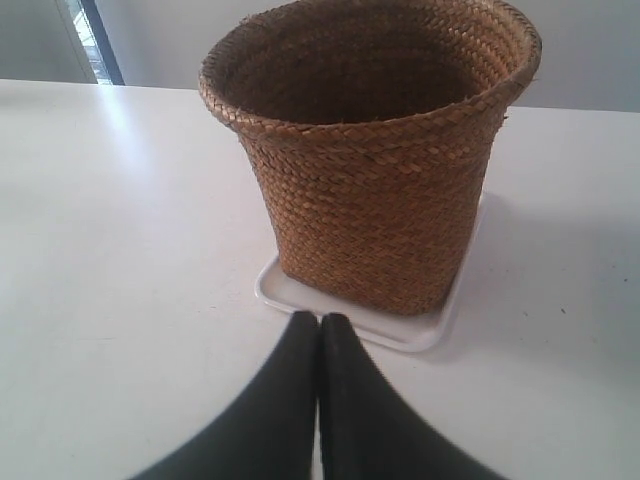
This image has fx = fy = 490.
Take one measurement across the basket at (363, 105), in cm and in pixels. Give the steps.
Actual size ≈ 23.4 cm
Edges: (203, 64), (483, 174)
Apparent size = √((483 - 203)² + (174 - 64)²) = 301 px
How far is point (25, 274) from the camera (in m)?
0.579
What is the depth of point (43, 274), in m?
0.576
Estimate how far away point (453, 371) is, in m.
0.415
